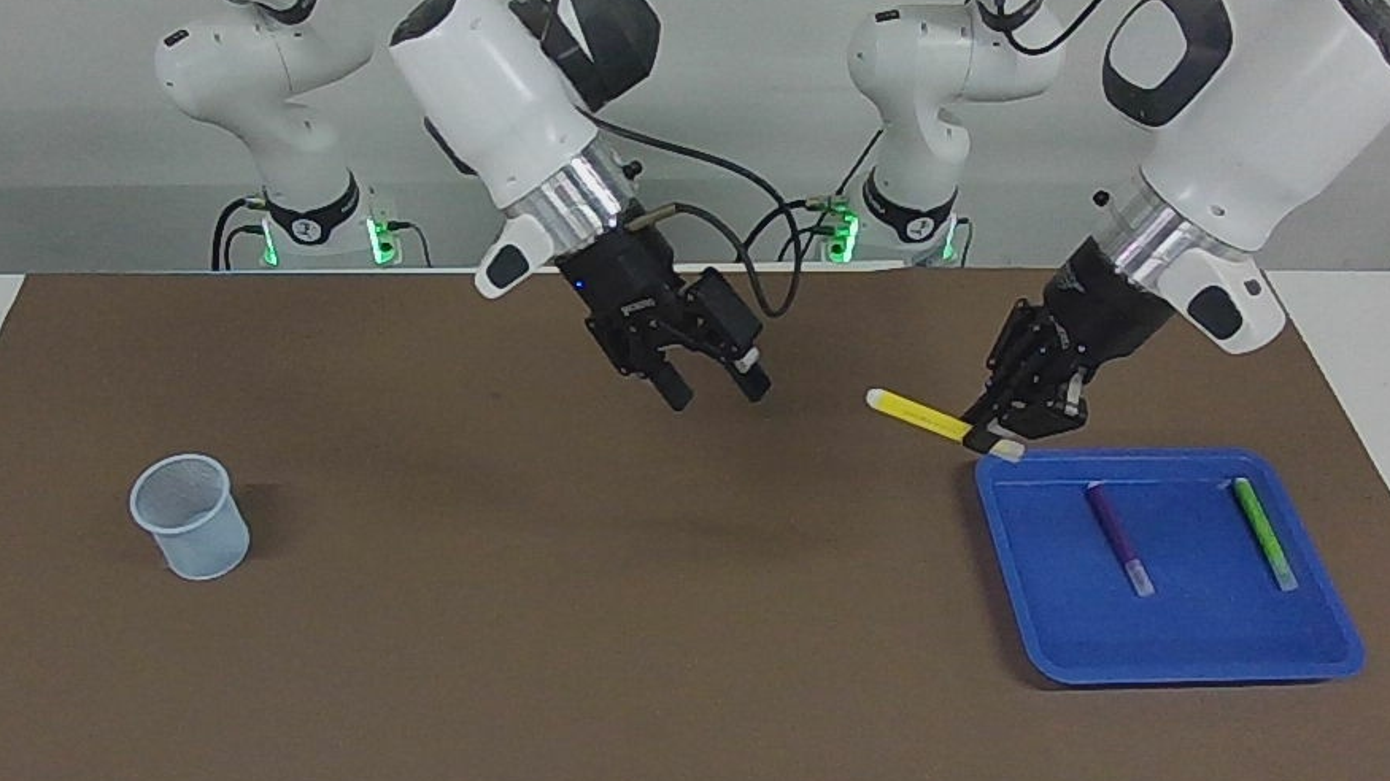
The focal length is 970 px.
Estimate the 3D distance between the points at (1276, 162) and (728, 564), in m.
0.589
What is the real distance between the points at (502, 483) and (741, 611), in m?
0.289
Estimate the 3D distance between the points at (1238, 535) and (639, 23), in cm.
81.8
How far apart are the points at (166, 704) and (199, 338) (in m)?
0.463
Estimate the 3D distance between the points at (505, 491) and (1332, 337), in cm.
103.3
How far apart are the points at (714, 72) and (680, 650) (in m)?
1.176
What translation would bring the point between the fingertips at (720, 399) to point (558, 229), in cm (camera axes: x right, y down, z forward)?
-11.9, -10.8, -10.1
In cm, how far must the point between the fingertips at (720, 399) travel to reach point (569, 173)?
21.4
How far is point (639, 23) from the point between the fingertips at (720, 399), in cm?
27.8
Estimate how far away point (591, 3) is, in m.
0.673
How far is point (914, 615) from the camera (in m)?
0.968
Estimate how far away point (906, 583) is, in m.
0.989
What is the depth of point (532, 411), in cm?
110.9
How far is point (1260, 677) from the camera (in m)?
0.922
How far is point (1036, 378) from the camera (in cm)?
68.8
